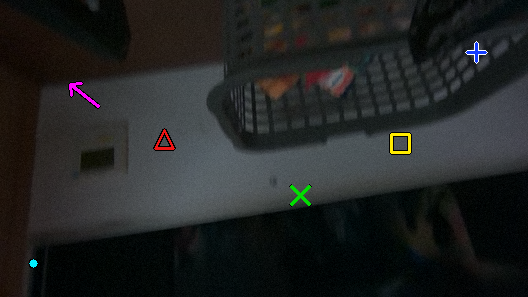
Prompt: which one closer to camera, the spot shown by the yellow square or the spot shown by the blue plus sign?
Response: spot shown by the blue plus sign

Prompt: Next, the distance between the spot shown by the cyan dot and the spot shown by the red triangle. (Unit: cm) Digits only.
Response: 39.3

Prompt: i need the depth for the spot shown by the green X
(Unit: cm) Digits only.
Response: 62.1

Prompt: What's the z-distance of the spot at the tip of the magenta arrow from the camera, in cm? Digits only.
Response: 69.3

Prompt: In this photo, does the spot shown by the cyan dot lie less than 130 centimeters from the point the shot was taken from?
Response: Yep.

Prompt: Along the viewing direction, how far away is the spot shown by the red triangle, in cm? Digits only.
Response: 65.3

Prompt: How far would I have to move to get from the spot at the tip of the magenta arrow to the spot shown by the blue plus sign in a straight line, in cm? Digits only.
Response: 89.8

